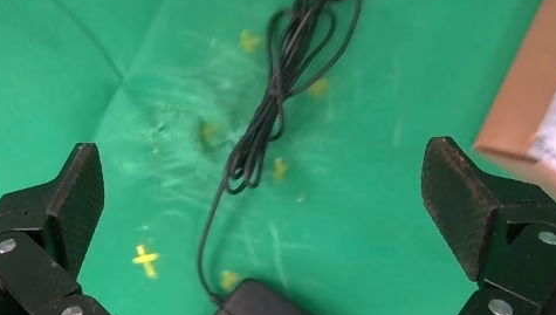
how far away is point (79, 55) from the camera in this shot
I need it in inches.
Roughly 10.6 inches.
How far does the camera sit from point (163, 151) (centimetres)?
Roughly 30.1 centimetres.
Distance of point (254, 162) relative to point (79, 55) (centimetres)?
Roughly 11.8 centimetres.
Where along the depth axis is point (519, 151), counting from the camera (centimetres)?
Roughly 35.8 centimetres.
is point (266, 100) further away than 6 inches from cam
Yes.
